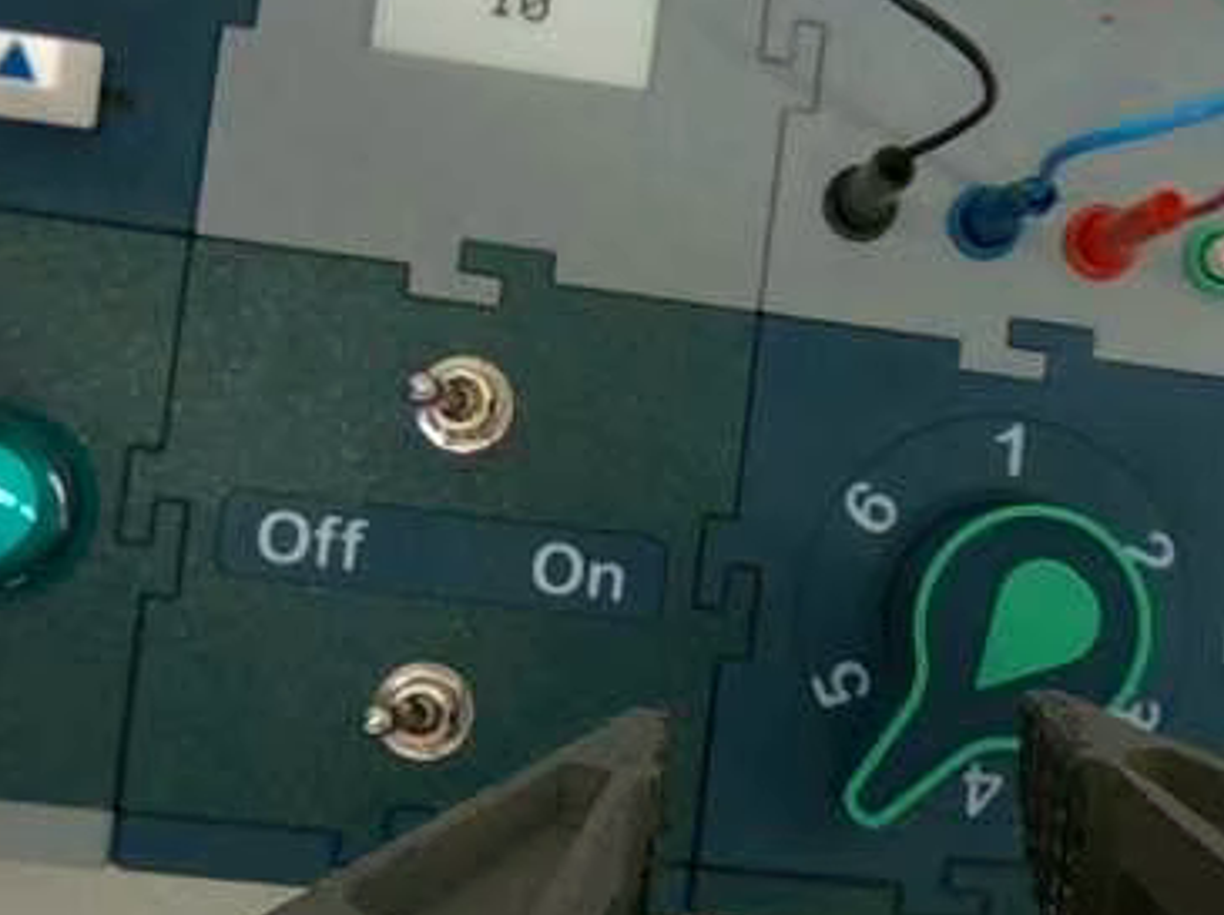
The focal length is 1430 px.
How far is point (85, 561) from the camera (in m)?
0.24
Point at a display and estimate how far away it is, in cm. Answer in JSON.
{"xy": [518, 1], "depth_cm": 24.9}
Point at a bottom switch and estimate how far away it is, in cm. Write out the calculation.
Pixel: (420, 712)
Endpoints: (367, 713), (474, 713)
Apparent size = 474 - 367 = 107 px
Real size ≈ 1.8 cm
Depth = focal length * real size / apparent size = 1430 * 1.8 / 107 = 24.1 cm
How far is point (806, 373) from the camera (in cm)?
25.3
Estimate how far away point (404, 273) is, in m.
0.25
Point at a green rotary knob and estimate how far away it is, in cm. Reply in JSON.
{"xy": [1011, 635], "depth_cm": 23.5}
